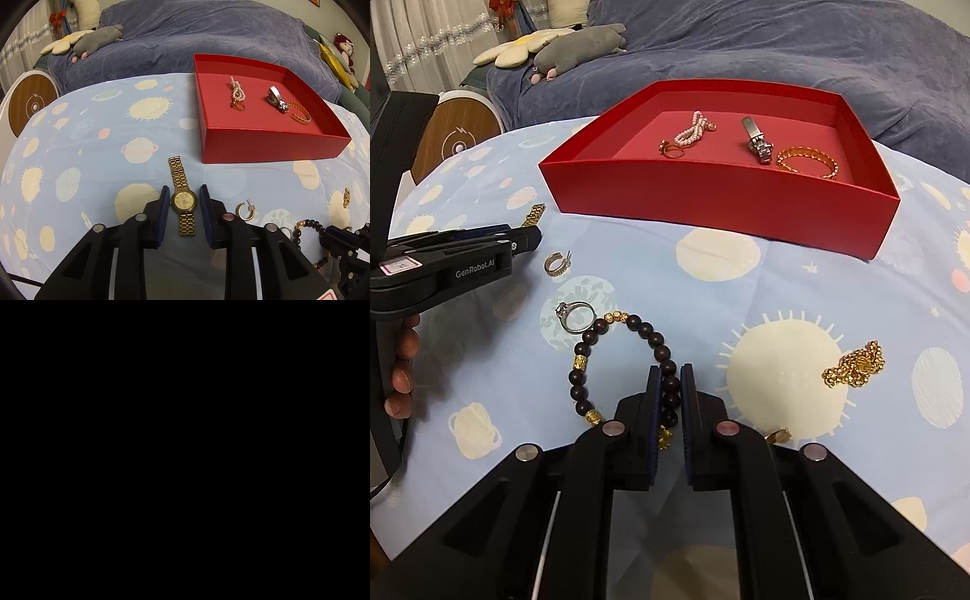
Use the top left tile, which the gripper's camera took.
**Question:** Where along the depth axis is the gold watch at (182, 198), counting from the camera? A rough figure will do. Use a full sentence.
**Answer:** The depth of the gold watch at (182, 198) is 12 cm.

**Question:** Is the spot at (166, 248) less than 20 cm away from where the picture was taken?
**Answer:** yep

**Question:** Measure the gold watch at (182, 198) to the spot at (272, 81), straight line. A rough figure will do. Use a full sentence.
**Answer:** From the gold watch at (182, 198) to the spot at (272, 81) it is 35 cm.

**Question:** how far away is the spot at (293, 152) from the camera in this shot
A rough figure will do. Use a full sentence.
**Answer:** The spot at (293, 152) sits 13 cm from the camera.

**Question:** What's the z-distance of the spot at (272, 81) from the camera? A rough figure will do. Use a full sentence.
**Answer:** The z-distance from the camera to the spot at (272, 81) is 27 cm.

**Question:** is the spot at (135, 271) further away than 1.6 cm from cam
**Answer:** yep

